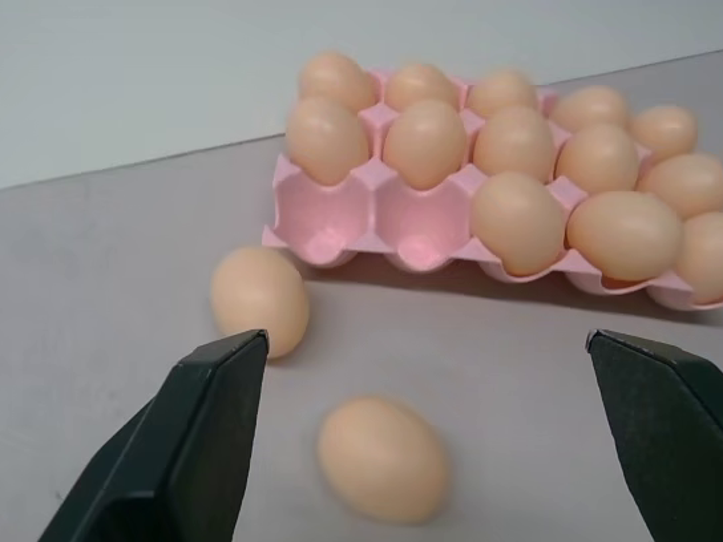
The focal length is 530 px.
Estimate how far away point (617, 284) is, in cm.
24.1
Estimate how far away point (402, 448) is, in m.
0.176
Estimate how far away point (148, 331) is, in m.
0.225
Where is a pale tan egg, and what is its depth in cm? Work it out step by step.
Pixel: (627, 233)
Edges: (568, 236), (682, 236)
Size in the image = 682 - 568 = 114 px
Real size ≈ 4.8 cm
Distance from the camera = focal length * real size / size in the image = 530 * 4.8 / 114 = 22.3 cm
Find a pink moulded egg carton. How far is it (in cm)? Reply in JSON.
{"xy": [374, 213], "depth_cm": 24.6}
